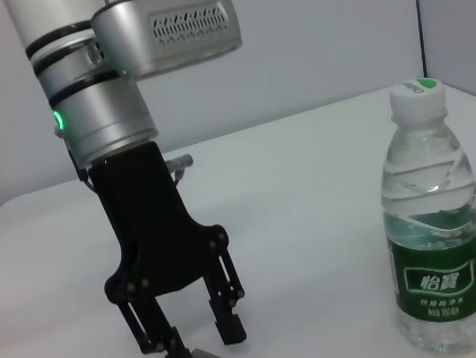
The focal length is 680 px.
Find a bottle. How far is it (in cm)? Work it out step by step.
Pixel: (431, 204)
Edges: (417, 80), (446, 351)
Apparent size = sqrt((446 - 417)^2 + (351 - 80)^2) = 273 px
True size ≈ 17.8 cm
Depth = focal length * true size / apparent size = 680 * 17.8 / 273 = 44.3 cm
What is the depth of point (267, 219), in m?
0.670
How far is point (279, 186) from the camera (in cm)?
73.6
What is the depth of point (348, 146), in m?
0.798
